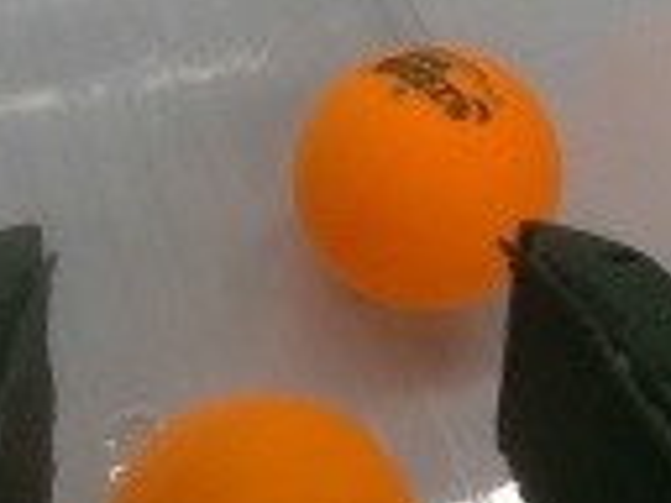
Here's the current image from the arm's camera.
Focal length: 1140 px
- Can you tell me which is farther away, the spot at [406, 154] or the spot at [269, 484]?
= spot at [406, 154]
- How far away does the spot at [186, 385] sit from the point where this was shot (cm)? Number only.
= 18.3
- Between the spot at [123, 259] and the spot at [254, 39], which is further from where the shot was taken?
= spot at [254, 39]
